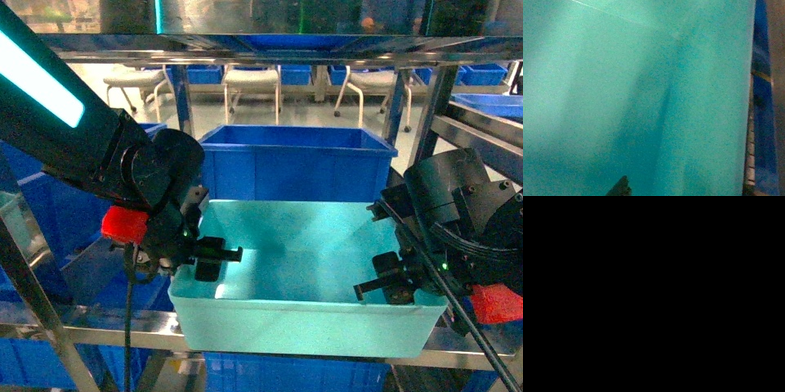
[request] Would moving the gripper 50 mm in its pointing direction leave it still before the bin located at column 585, row 102?
[reply] Yes.
[request] Please state the horizontal and vertical adjustment that aligns the gripper's axis with the bin located at column 585, row 102. In mm, please.
[reply] 60 mm left / 7 mm up.
